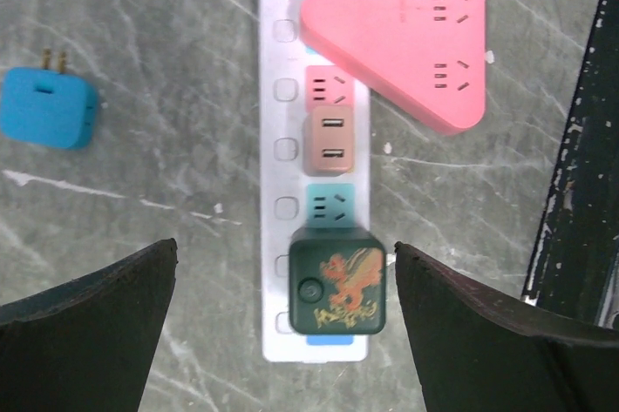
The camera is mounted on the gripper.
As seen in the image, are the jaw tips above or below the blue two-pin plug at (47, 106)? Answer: below
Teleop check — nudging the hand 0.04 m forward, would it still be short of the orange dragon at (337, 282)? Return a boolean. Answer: false
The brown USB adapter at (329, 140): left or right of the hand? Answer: right
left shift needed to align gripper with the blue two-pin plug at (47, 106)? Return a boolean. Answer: true
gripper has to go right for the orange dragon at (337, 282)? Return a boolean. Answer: true
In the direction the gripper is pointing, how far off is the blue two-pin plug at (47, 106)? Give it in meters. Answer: 0.154 m
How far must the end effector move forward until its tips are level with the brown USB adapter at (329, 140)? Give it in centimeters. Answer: 8.9 cm
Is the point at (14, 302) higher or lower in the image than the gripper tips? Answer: lower
